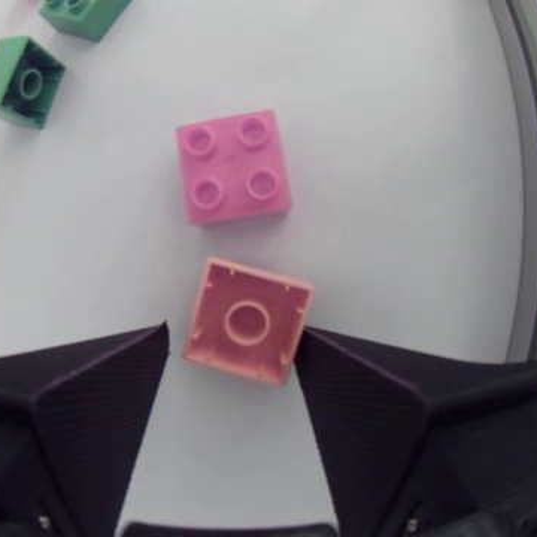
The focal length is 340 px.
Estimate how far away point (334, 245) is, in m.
0.11
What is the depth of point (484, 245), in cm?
10.7
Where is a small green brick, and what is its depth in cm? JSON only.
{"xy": [23, 76], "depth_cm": 10.5}
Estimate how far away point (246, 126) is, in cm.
9.7
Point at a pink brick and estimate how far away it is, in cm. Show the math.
Position in the image: (231, 148)
Edges: (183, 176), (283, 159)
Size in the image = sqrt((283 - 183)**2 + (176 - 159)**2) = 101 px
Actual size ~ 3.0 cm
Distance = focal length * actual size / size in the image = 340 * 3.0 / 101 = 10.1 cm
